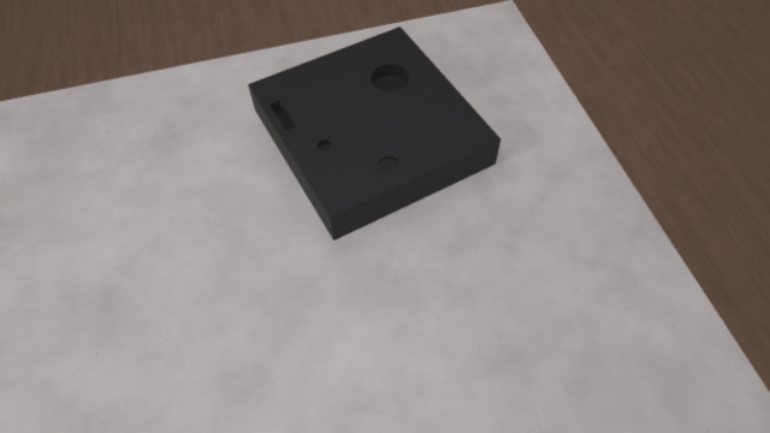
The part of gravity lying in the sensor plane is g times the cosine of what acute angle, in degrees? 56 degrees
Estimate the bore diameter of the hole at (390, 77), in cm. 3.7 centimetres
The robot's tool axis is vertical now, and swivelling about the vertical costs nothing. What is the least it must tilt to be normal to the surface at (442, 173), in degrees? 89 degrees
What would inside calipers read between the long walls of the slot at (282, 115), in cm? 1.0 centimetres
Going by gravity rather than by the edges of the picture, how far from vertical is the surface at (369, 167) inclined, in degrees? 90 degrees
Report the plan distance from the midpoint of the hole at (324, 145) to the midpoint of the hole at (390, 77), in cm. 10.0 centimetres
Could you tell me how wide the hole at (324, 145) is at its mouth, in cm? 1.2 centimetres
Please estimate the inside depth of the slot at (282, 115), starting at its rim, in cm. 1.3 centimetres
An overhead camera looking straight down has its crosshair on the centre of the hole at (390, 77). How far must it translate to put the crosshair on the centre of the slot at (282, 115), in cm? 10.8 centimetres
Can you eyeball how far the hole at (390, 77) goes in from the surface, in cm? 1.5 centimetres
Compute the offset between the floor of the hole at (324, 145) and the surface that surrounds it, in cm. 0.6 centimetres
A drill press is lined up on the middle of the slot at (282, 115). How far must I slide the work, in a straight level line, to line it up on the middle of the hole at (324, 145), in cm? 5.3 centimetres
